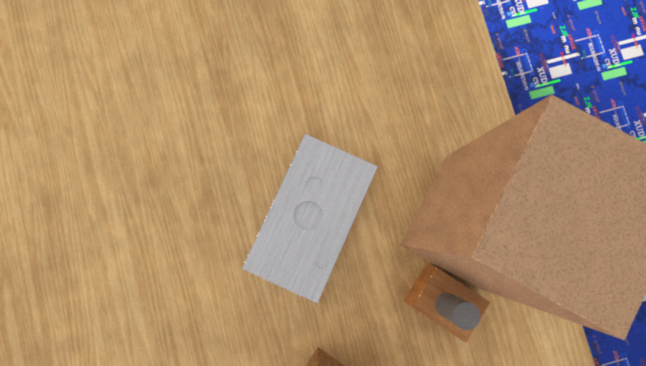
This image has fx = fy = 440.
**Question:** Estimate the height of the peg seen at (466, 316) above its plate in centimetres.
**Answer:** 6 centimeters

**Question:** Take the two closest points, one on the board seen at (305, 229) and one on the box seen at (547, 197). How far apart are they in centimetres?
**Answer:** 6 centimeters

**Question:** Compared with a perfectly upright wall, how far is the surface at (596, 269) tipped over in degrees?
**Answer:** 90 deg

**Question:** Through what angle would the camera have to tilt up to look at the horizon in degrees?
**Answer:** 84 deg

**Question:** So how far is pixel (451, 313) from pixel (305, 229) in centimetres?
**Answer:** 17 centimeters

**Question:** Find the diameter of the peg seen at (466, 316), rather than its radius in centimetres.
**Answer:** 2 centimeters

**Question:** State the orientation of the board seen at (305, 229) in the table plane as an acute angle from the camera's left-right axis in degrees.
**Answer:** 66 deg

